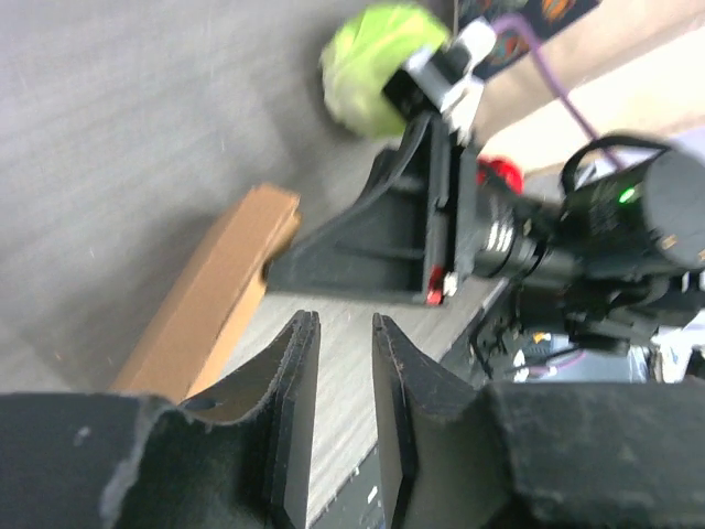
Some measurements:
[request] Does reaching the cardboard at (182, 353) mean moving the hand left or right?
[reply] Left
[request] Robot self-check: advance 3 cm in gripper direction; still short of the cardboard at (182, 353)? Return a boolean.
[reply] False
